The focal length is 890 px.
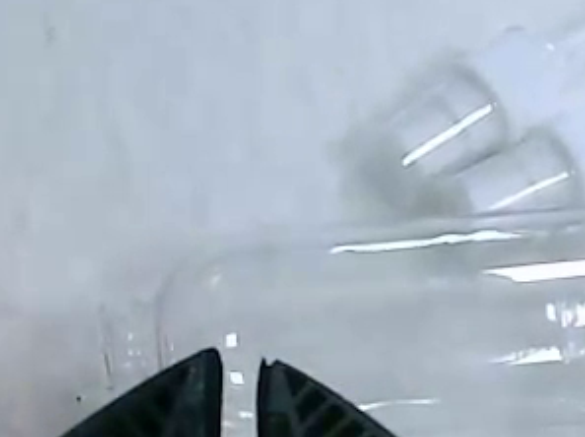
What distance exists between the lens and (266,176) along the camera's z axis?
0.216 meters

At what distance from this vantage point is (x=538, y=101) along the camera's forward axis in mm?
214

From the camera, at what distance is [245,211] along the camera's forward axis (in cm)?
21.2

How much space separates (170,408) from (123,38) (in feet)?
0.444

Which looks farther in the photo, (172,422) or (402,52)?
(402,52)

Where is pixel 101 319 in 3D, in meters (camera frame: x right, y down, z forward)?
(-0.044, 0.023, 0.201)

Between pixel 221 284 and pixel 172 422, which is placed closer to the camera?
pixel 172 422

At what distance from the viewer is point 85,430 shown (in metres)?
0.112

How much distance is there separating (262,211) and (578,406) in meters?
0.083

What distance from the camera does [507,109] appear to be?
21.3cm

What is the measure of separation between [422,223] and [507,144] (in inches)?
1.08

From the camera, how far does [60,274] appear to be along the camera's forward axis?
0.206 metres

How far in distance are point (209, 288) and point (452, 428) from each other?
6.3 cm

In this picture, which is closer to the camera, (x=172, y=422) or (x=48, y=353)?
(x=172, y=422)

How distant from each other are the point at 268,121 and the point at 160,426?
0.117 meters

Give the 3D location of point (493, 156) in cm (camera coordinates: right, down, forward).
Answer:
(4.7, -1.5, 21.2)

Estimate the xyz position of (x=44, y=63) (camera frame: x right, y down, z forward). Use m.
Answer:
(-0.064, -0.039, 0.231)

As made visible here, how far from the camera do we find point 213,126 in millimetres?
222

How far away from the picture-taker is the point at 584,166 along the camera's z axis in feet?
0.696

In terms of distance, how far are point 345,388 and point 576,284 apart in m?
0.058

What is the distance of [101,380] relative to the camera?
19.5cm
